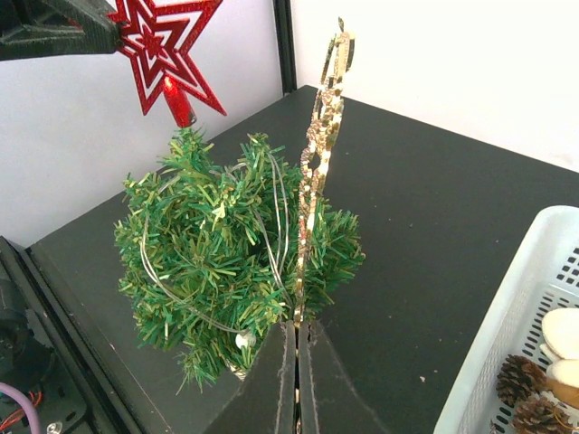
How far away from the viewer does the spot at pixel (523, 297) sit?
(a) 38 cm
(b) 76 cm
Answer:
(a)
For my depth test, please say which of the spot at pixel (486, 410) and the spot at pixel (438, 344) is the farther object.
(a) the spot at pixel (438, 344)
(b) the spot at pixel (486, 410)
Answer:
(a)
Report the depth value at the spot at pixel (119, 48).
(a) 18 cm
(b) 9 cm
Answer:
(a)
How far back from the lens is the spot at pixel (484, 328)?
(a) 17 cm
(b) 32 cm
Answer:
(b)
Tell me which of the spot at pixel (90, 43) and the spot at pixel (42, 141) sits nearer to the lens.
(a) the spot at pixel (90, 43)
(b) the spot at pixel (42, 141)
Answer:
(a)
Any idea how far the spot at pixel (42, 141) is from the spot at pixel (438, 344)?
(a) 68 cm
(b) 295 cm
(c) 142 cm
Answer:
(a)
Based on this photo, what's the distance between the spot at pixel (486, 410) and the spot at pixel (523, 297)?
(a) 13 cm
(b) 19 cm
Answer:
(a)
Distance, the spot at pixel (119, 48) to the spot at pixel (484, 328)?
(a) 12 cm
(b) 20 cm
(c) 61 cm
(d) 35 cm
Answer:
(d)
